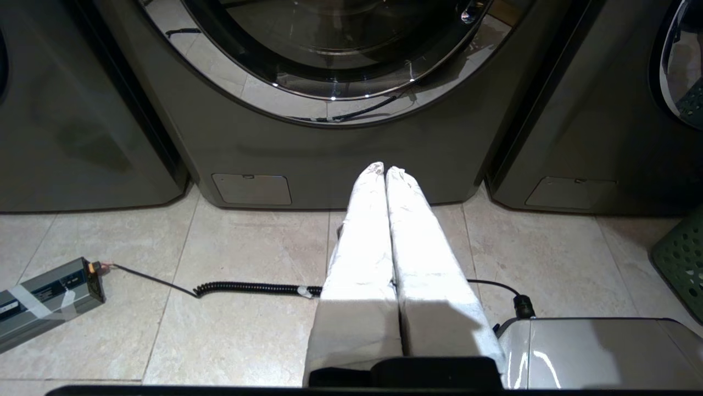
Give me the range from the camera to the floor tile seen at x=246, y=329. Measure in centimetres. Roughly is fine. 73
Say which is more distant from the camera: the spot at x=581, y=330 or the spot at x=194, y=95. spot at x=194, y=95
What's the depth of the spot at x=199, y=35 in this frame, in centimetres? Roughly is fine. 50
